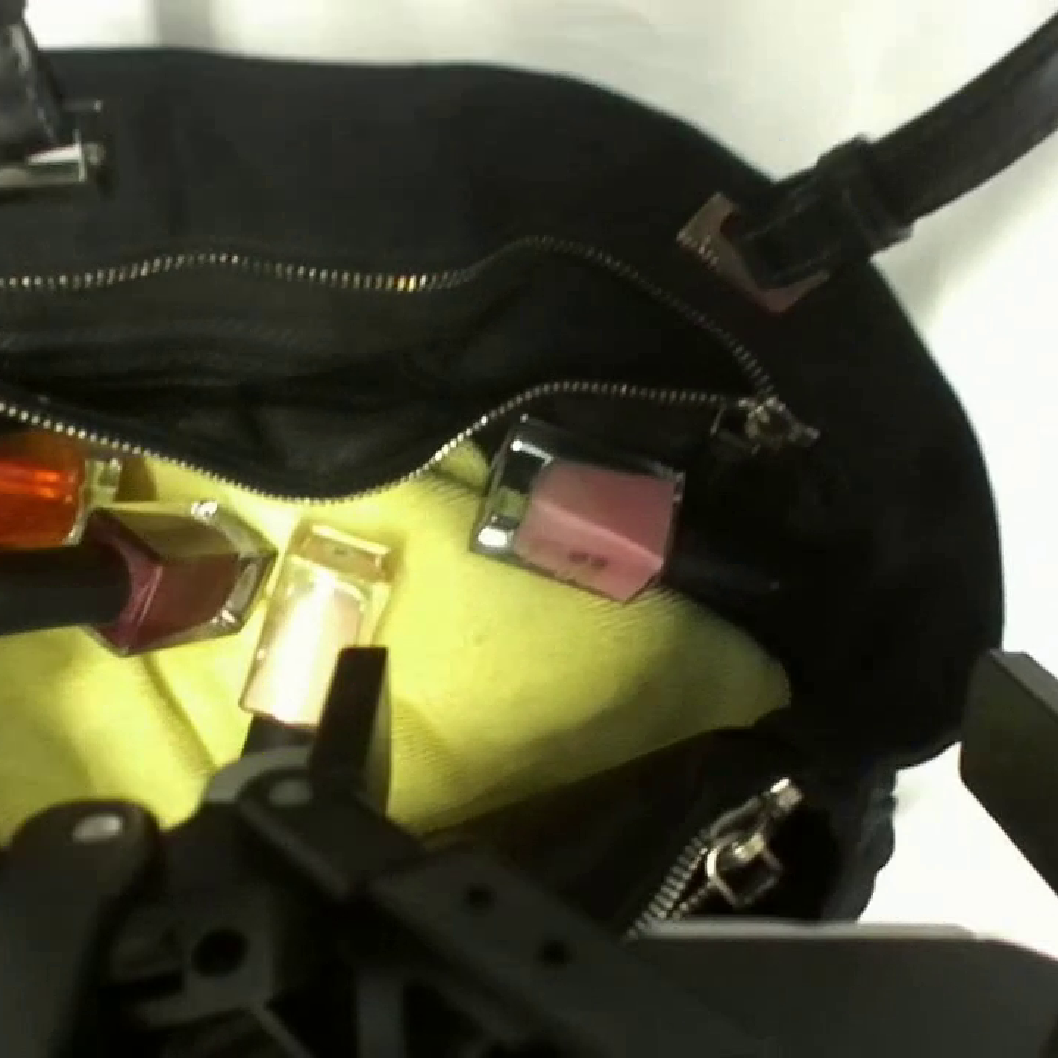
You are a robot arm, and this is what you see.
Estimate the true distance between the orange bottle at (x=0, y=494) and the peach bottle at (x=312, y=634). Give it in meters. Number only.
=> 0.078
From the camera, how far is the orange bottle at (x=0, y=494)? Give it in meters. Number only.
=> 0.248
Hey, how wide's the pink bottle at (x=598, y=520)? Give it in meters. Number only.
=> 0.045
